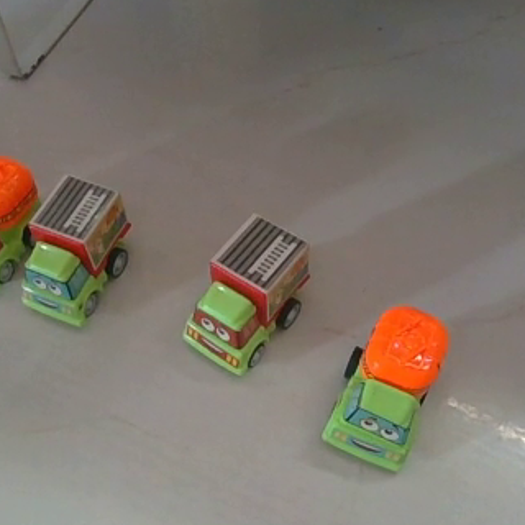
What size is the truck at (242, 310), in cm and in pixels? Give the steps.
Actual span ≈ 5.6 cm
Opposite edges: (214, 361), (286, 232)
Span in the image = sqrt((286 - 214)^2 + (361 - 232)^2) = 148 px
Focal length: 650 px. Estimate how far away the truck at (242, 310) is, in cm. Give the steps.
Depth = focal length * actual span / span in the image = 650 * 5.6 / 148 = 24.6 cm
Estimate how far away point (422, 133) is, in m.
0.313
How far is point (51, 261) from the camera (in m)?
0.250
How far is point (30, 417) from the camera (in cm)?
25.0
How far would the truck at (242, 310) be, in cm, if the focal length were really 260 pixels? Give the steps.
Depth = focal length * actual span / span in the image = 260 * 5.6 / 148 = 9.8 cm
